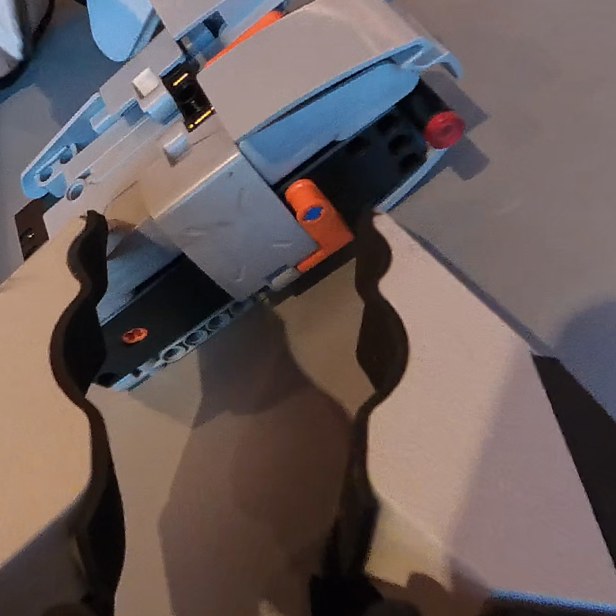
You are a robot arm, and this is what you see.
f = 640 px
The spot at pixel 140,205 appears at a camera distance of 141 mm.
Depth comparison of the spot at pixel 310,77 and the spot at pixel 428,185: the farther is the spot at pixel 428,185.
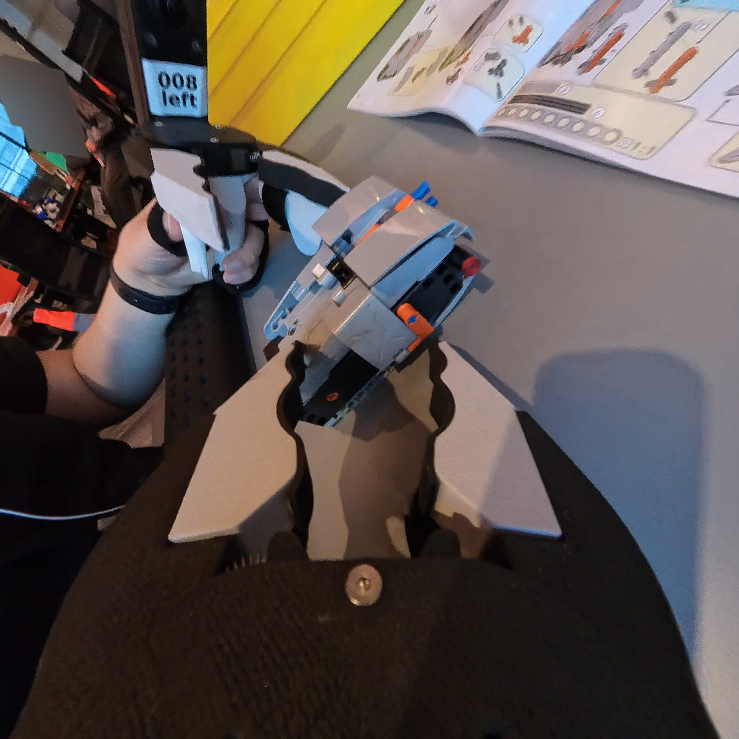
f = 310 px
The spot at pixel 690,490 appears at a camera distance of 93 mm.
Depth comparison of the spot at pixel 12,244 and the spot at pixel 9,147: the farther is the spot at pixel 9,147.
